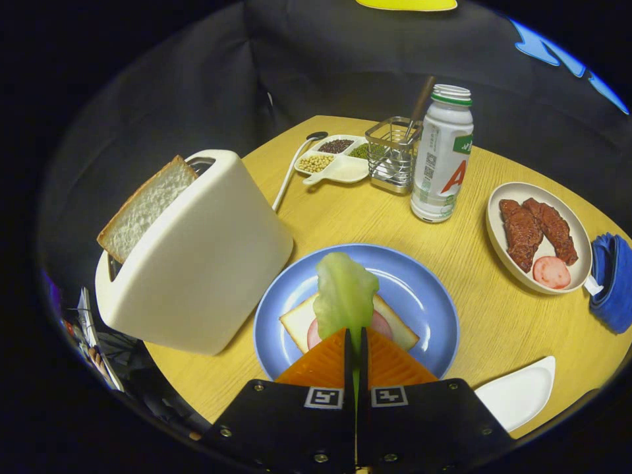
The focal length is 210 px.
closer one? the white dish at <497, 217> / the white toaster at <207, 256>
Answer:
Pretty sure it's the white toaster.
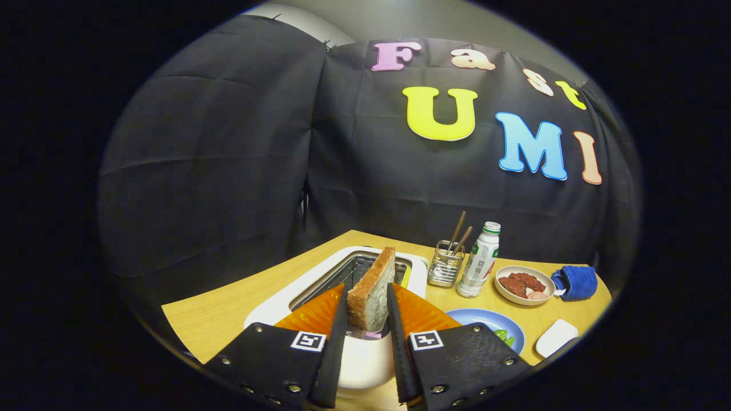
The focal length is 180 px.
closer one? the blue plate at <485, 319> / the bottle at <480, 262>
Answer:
Pretty sure it's the blue plate.
